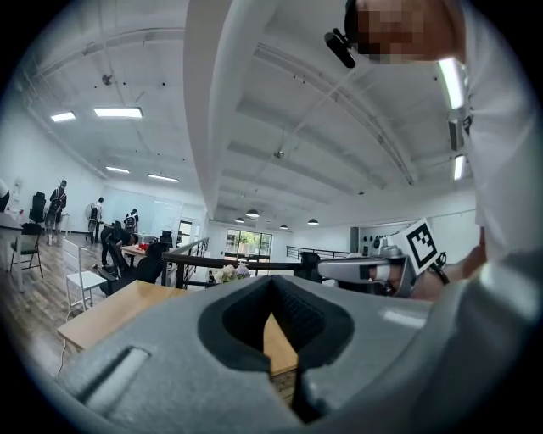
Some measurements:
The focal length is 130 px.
Need depth of pixel x=344, y=137 from the camera. (Unit: meters) Digits only.
=> 2.49
Looking at this photo, is pixel x=174, y=218 farther from the camera than pixel x=338, y=216? True or false?
=> false
What's the camera's distance to pixel x=276, y=246 (meters)? Digits only.
=> 6.44
Which one is deeper in the image, pixel x=270, y=207 or pixel x=355, y=128?
=> pixel x=270, y=207
Pixel x=279, y=109 is how far from the camera (meters)? Digits only.
=> 2.07
Compute the norm of the vector from pixel x=270, y=207 to pixel x=279, y=109. (Unit: meters) Digits only.
=> 4.95
